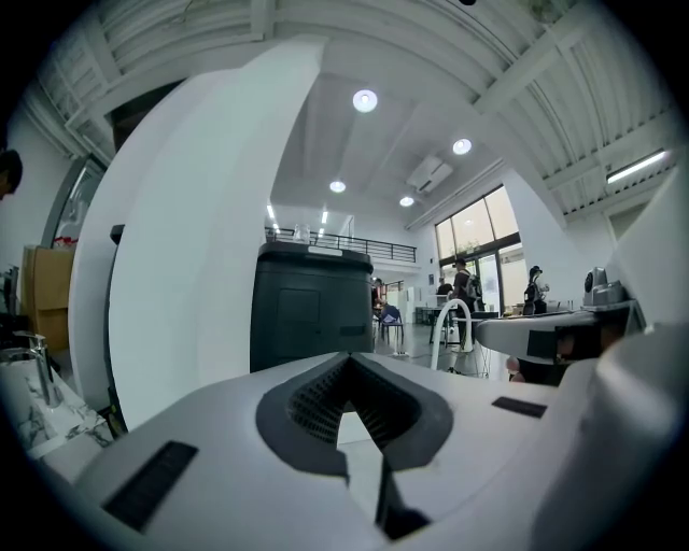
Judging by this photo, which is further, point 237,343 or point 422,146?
point 422,146

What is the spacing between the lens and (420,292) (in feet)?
19.87

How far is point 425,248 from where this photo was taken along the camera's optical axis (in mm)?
6349

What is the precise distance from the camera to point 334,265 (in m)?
0.66

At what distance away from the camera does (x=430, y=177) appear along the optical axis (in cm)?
455.0

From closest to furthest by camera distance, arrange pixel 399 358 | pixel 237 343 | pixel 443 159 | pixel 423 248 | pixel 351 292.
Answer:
pixel 237 343 < pixel 351 292 < pixel 399 358 < pixel 443 159 < pixel 423 248

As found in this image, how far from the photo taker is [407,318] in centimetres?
588.7

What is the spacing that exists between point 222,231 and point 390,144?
17.748ft

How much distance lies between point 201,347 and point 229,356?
10.7 cm

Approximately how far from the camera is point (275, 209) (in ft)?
17.57

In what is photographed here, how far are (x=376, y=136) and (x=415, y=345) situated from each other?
5370 millimetres

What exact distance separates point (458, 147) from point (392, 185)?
2.59m

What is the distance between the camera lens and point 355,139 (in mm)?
3870

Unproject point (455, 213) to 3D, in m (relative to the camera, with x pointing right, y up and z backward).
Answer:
(4.224, 2.295, -5.405)

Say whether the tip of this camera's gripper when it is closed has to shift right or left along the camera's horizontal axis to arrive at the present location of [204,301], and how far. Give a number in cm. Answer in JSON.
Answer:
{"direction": "left", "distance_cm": 20.2}

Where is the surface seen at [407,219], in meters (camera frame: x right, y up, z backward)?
(2.629, 2.334, -6.609)

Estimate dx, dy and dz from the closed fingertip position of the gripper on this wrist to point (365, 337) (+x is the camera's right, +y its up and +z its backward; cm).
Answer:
(7.2, -22.1, -55.0)

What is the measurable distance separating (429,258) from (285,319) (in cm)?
669.3

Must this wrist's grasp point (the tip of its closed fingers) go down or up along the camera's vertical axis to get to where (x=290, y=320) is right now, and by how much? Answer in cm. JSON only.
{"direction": "down", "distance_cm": 11.9}

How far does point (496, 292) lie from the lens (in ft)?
12.65

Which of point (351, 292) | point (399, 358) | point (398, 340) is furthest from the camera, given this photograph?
point (398, 340)

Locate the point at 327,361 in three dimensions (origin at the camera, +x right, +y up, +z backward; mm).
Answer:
(-12, -54, -92)

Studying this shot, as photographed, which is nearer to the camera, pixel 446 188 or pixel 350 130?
pixel 350 130

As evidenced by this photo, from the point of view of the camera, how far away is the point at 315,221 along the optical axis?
19.171 feet

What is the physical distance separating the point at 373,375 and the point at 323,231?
6.23 m

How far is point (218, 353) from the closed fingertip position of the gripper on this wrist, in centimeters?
25.2

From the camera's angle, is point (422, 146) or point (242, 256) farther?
point (422, 146)
